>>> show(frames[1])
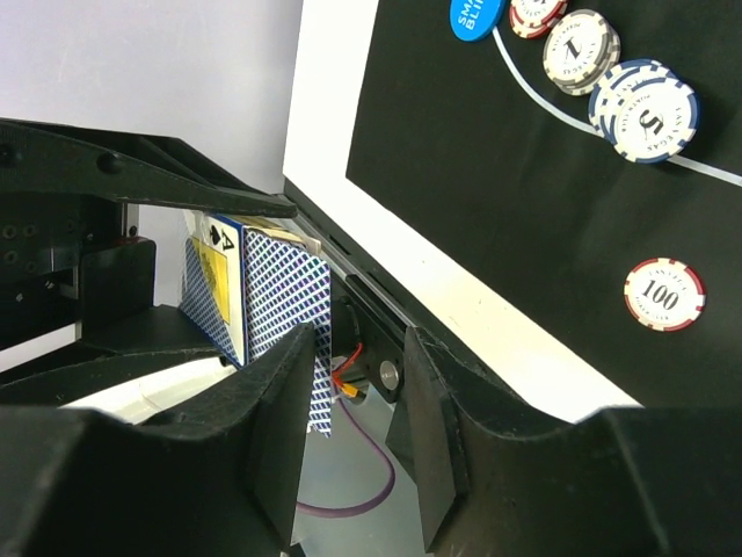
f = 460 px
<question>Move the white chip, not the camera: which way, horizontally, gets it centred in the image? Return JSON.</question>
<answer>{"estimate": "left"}</answer>
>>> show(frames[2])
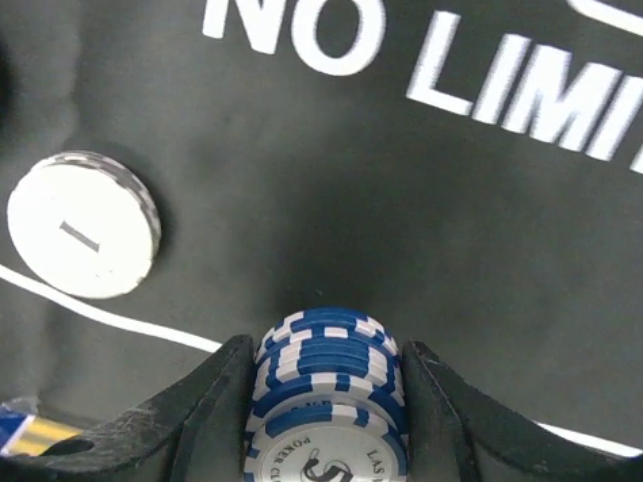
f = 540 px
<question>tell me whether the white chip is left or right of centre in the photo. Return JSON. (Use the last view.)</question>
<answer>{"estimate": "left"}</answer>
